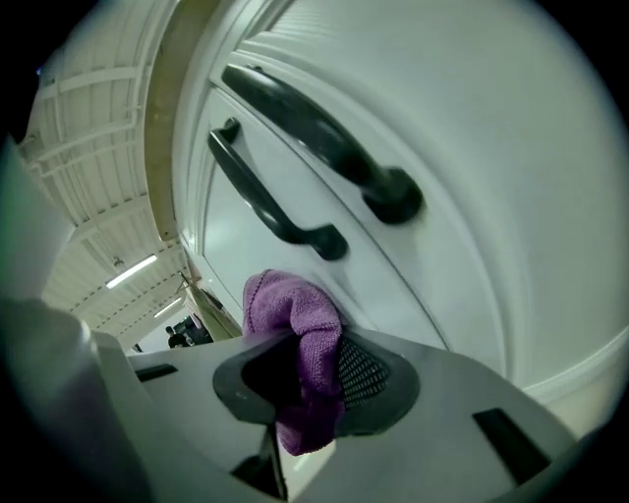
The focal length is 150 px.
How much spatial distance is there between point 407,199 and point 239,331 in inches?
83.40

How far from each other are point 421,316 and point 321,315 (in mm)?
58

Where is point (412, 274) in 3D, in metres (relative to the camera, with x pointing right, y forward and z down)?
(0.040, 0.056, 0.009)

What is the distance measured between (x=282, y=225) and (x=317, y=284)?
5.1 centimetres

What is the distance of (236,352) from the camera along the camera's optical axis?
56 mm

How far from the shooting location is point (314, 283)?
95 millimetres

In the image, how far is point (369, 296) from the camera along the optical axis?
0.244 feet

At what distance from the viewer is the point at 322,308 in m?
0.095

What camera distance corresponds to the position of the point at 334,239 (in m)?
0.066

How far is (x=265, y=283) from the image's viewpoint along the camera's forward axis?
111mm

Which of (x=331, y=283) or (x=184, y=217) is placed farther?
(x=184, y=217)

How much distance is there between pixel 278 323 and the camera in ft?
0.329

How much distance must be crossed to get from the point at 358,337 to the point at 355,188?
0.270ft

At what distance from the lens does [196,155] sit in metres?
0.110

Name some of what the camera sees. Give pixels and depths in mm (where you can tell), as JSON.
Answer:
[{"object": "cloth", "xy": [318, 359], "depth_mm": 79}, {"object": "handles", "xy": [327, 144]}]

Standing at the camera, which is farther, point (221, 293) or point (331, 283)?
point (221, 293)

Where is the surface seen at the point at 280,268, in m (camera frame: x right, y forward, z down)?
(-0.027, 0.108, 0.012)

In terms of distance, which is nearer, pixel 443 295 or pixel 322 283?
pixel 443 295
